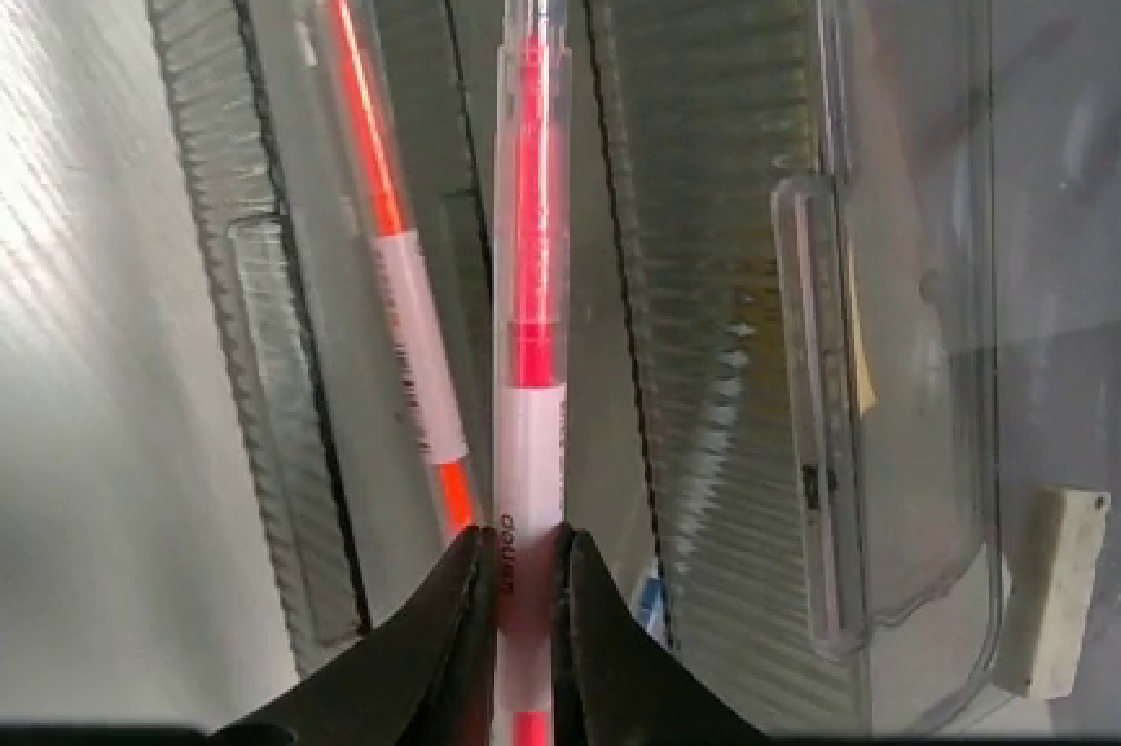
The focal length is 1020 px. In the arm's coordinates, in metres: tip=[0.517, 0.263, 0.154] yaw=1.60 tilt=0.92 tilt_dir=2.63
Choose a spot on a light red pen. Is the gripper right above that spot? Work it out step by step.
Light red pen: pixel (532, 117)
Going straight down, the gripper lands at: (253, 440)
Offset right in the image ≈ -0.007 m (as if seen from straight overhead; perspective puts the point's pixel right of the landing spot)
Offset up in the image ≈ 0.059 m
Image right, in the arm's axes = (cos(yaw), sin(yaw)) = (cos(1.60), sin(1.60)) = (-0.029, 1.000)
Image up, in the arm's axes = (-sin(yaw), cos(yaw)) = (-1.000, -0.029)
Move = offset right · image right + offset up · image up = -0.007 · (-0.029, 1.000) + 0.059 · (-1.000, -0.029) = (-0.059, -0.009) m
Target = tip + move = (0.517, 0.263) + (-0.059, -0.009) = (0.458, 0.254) m
Distance to move = √((-0.059)² + (-0.009)²) = 0.060 m
Lined up (within 0.02 m)? 0.060 ≥ 0.02, so no
